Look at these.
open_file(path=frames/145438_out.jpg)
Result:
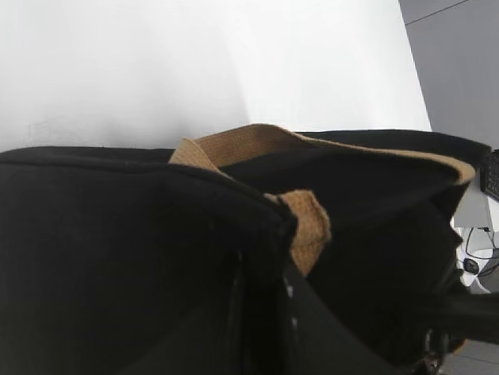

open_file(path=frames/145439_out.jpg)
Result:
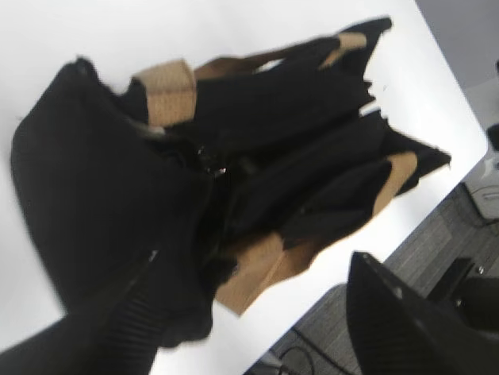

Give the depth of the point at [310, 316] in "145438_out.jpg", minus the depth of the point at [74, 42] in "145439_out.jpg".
-18.0 centimeters
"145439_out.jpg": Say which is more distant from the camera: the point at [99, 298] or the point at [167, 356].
The point at [167, 356]
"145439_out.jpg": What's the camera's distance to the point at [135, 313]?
9.3 centimeters
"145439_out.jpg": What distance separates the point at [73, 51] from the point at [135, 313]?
22.6 centimeters
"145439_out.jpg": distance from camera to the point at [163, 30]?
29.9 centimeters
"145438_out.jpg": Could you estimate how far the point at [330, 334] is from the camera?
7.4 centimeters
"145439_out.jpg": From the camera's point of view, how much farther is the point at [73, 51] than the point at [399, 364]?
17.8 centimeters
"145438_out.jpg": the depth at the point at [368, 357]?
6.9 centimeters
